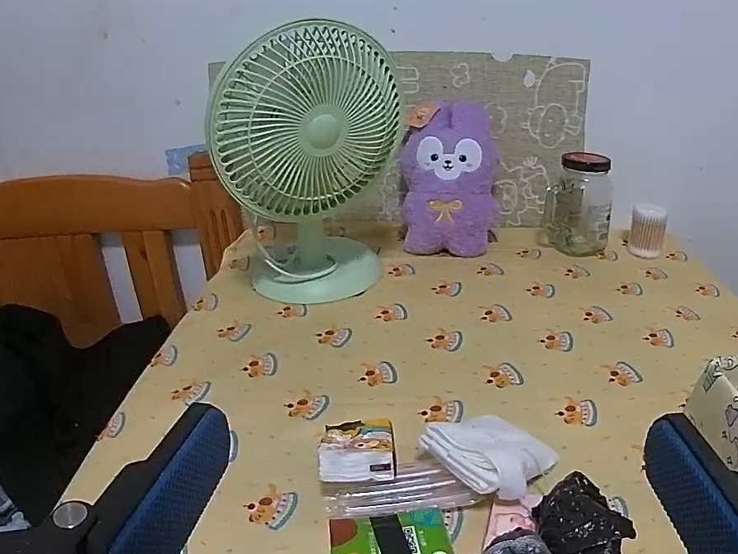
In the photo, the green desk fan appears, relative to the purple plush, more to the left.
The photo shows the green desk fan, relative to the white cloth at (x=495, y=456), on the left.
Pushing the green desk fan to the white cloth at (x=495, y=456) moves it, in depth from the camera, closer
versus the white cloth at (x=495, y=456), the purple plush in camera depth: farther
Looking at the image, the white cloth at (x=495, y=456) is positioned relative to the green desk fan in this vertical direction: down.
